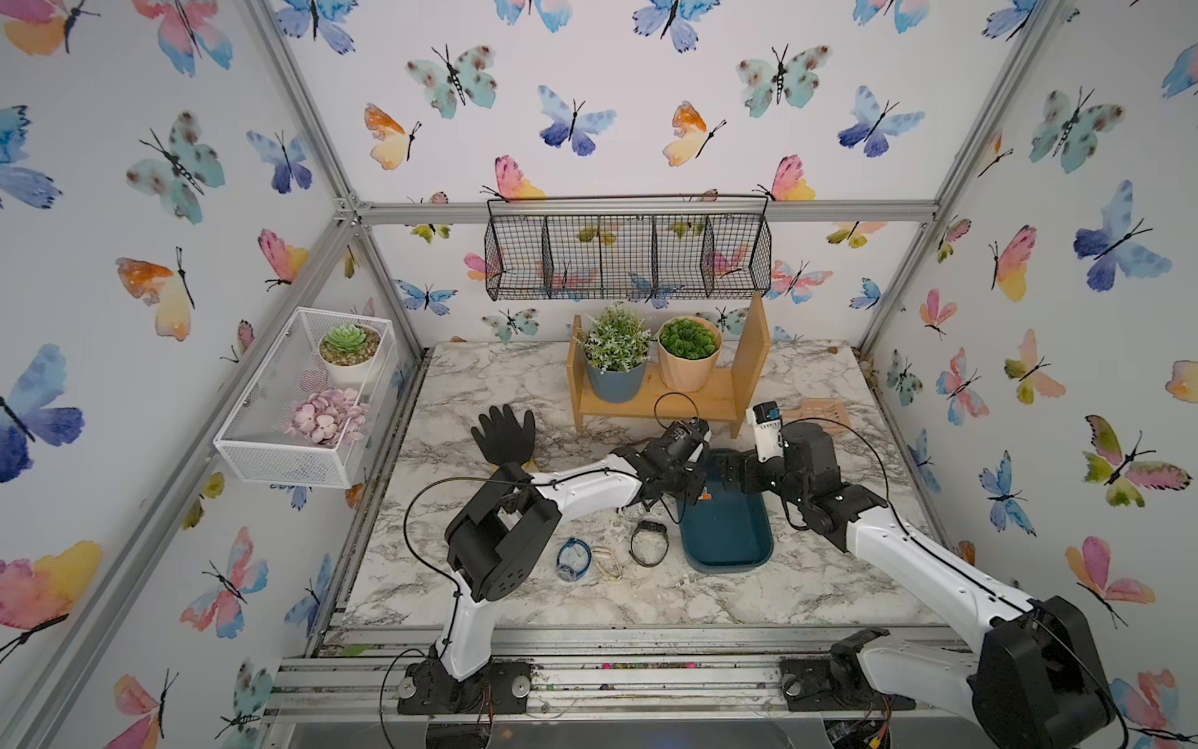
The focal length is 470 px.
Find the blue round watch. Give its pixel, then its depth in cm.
(574, 556), 89.0 cm
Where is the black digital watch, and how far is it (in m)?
(652, 525), 0.874 m
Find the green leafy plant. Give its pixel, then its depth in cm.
(614, 342), 90.6 cm
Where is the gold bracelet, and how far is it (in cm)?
(600, 552), 87.9 cm
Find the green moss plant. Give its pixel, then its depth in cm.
(686, 338), 98.1 cm
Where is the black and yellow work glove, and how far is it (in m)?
(498, 434), 1.054 m
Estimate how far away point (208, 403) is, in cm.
62.6
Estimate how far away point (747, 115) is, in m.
0.84
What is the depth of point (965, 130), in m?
0.85
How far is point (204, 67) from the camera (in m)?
0.65
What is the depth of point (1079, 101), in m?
0.68
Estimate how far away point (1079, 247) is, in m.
0.68
